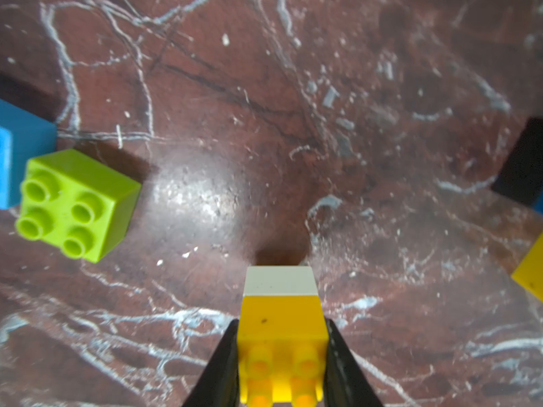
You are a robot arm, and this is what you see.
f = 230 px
Along the camera's viewing axis, pixel x=143, y=191 is 11 centimeters out.
With pixel x=465, y=230 set to zero depth, pixel x=175, y=334 sits at 3 centimeters.
Of pixel x=122, y=134 and pixel x=182, y=327, the shallower in depth is pixel x=122, y=134.
